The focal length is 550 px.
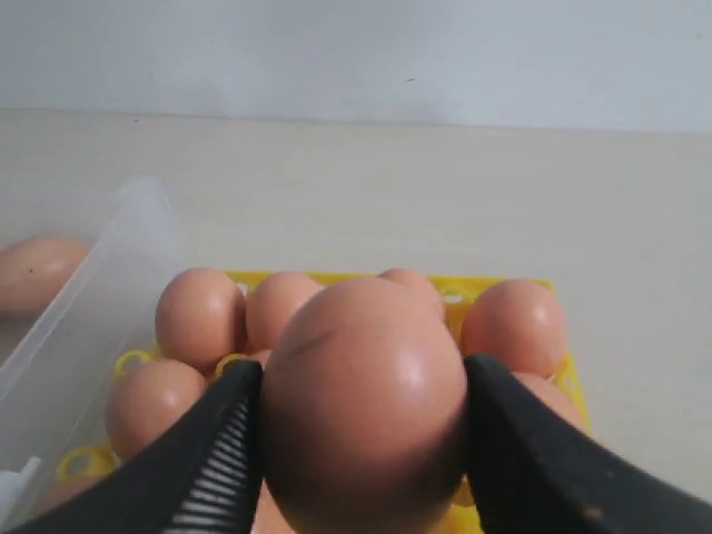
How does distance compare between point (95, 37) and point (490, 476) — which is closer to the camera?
point (490, 476)

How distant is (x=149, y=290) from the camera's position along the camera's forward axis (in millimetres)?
322

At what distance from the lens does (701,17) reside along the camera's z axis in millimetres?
387

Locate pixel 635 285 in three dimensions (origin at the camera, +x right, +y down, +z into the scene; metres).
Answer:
(0.164, 0.023, 0.323)

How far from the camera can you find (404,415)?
0.293 ft

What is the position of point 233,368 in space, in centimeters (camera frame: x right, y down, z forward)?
(-2.4, 2.5, 11.1)

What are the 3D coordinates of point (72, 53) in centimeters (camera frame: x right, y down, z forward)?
(-26.4, -18.0, 52.0)

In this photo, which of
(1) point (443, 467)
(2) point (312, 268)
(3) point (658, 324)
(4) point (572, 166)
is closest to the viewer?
(1) point (443, 467)

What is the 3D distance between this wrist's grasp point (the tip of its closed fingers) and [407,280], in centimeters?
11.2

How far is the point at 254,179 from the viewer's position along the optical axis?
444 millimetres

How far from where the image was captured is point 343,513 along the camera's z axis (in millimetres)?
91

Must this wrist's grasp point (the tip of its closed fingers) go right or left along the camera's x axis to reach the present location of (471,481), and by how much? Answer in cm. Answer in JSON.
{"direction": "right", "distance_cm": 2.2}

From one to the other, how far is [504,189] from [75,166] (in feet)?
1.192

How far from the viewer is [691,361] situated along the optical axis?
281mm

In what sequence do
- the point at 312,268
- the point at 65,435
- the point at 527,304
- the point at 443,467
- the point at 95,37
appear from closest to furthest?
the point at 443,467 → the point at 527,304 → the point at 65,435 → the point at 312,268 → the point at 95,37

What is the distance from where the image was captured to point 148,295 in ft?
1.052

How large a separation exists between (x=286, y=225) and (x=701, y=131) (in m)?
0.339

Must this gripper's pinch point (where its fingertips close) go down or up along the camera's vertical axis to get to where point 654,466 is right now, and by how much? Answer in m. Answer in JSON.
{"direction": "down", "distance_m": 0.063}

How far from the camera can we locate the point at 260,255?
0.371 meters

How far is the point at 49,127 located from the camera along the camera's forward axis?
54.2 cm

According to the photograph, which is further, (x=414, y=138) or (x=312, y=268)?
(x=414, y=138)

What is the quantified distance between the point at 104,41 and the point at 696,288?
0.510 m

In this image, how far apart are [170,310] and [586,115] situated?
372 millimetres

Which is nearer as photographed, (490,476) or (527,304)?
(490,476)

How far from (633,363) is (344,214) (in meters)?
0.207

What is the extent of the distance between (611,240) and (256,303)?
0.240 metres

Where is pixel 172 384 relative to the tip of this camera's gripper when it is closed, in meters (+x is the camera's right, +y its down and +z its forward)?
(-0.069, 0.018, 0.086)
